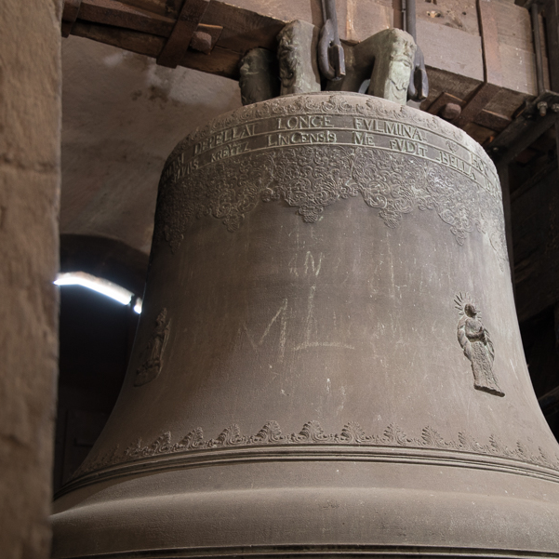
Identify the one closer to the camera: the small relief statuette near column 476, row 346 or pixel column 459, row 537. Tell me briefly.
Pixel column 459, row 537 is nearer.

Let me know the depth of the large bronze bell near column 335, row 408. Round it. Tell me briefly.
About 176 cm.

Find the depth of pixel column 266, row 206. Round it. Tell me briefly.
Approximately 200 cm.

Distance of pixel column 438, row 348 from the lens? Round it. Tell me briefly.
I'd say 192 cm.

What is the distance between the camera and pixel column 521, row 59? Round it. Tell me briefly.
It's 291 cm away.

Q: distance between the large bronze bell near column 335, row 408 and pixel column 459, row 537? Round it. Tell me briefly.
31 cm

